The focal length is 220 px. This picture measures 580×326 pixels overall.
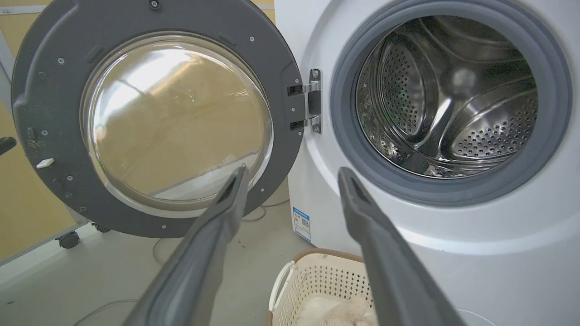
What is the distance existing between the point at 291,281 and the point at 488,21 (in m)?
0.562

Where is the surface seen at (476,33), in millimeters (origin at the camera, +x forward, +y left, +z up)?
(515, -455, 313)

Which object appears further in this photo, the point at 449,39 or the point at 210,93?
the point at 449,39

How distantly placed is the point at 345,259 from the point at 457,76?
0.578 metres

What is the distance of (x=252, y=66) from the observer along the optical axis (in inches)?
15.33

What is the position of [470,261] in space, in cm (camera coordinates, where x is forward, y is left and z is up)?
(36.6, -30.8, -17.1)

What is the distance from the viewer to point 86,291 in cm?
62.7

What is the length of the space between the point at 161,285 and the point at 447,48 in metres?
0.774

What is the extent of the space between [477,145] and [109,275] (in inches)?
46.76

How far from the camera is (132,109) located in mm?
330

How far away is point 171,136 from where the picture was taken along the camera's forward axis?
35.9cm

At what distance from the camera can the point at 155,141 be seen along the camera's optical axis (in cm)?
35.3

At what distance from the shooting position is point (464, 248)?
37.0 centimetres

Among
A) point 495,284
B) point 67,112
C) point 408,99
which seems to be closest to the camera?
point 67,112

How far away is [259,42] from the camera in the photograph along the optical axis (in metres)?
0.378

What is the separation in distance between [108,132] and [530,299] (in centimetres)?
69.8

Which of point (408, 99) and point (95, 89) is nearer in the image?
point (95, 89)

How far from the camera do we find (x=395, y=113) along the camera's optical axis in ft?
2.495

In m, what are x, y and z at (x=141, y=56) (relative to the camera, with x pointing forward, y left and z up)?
(0.315, 0.217, 0.154)

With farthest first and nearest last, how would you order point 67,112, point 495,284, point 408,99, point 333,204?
point 408,99
point 333,204
point 495,284
point 67,112

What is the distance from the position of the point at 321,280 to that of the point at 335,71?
50.1 cm

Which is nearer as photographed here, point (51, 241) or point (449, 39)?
point (449, 39)

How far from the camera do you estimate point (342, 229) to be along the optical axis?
56.7cm
